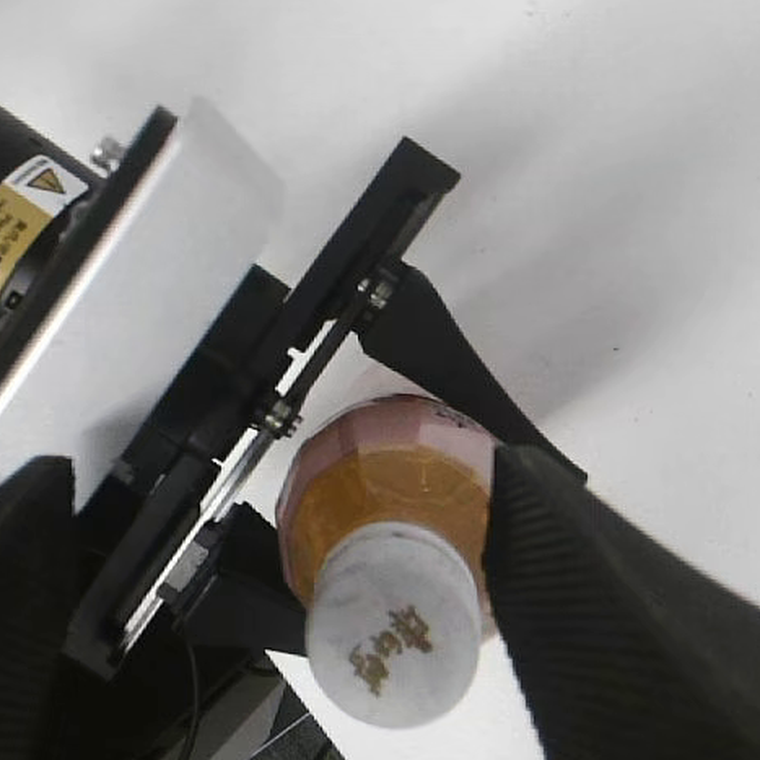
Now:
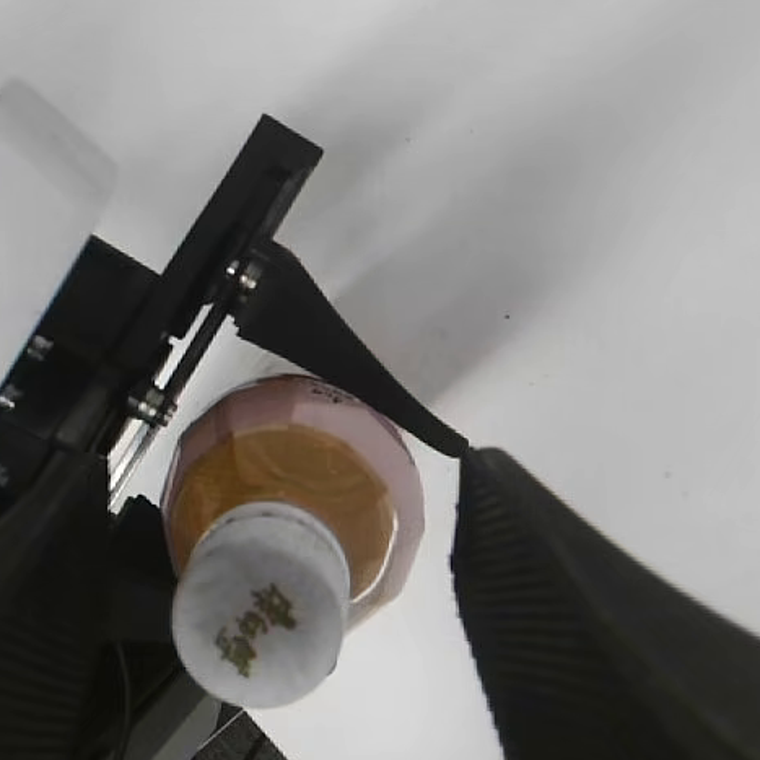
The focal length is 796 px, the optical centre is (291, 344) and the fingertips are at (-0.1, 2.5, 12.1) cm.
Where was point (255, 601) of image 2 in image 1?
[392, 621]
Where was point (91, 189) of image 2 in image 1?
[265, 208]
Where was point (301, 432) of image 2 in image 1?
[428, 454]
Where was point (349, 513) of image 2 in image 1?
[474, 539]
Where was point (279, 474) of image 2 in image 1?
[405, 494]
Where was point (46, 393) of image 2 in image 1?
[182, 397]
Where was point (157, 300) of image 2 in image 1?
[288, 313]
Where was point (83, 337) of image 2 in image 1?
[220, 346]
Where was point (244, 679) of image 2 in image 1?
[375, 697]
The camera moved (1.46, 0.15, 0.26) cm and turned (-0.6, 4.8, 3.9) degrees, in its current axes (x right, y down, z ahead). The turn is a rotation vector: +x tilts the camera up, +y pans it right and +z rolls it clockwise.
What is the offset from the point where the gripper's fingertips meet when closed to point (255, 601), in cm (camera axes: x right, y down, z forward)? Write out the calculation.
Match in image 1: (392, 621)
Lens distortion: small
Without the rotation = (392, 621) rotated by (0.6, -4.8, -3.9) degrees = (343, 604)
Disparity in x = 343 - 255 = 88 px
Pixels from centre = 343 - 291 = 52 px
Depth = (focal length × move right - pixels from centre × move ahead) / disparity = (796 × 1.46 - 52 × 0.26) / 88 = (1162.16 - 13.52) / 88 = 1148.64 / 88 = 13.1 cm
Right of the camera = (x - centre x) × depth / focal length = (255 - 291) × 13.1 / 796 = -0.6 cm
Down from the camera = (y - centre y) × depth / focal length = (601 - 344) × 13.1 / 796 = 4.2 cm
From the fingertips = (right, down, depth) - fingertips = (-0.6, 4.2, 13.1) - (-0.1, 2.5, 12.1) = (-0.5, 1.7, 1.0) cm
Would closing now pinch that exact spot? no
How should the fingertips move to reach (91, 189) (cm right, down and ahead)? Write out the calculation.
Match in image 1: (265, 208)
Lens distortion: small
Without the rotation = (265, 208) rotated by (0.6, -4.8, -3.9) degrees = (188, 203)
Disparity in x = 188 - 91 = 97 px
Pixels from centre = 188 - 291 = -103 px
Depth = (focal length × move right - pixels from centre × move ahead) / disparity = (796 × 1.46 - (-103) × 0.26) / 97 = (1162.16 - (-26.78)) / 97 = 1188.94 / 97 = 12.3 cm
Right of the camera = (x - centre x) × depth / focal length = (91 - 291) × 12.3 / 796 = -3.1 cm
Down from the camera = (y - centre y) × depth / focal length = (189 - 344) × 12.3 / 796 = -2.4 cm
From the fingertips = (right, down, depth) - fingertips = (-3.1, -2.4, 12.3) - (-0.1, 2.5, 12.1) = (-3.0, -4.9, 0.2) cm
Would closing now pinch that exact spot? no
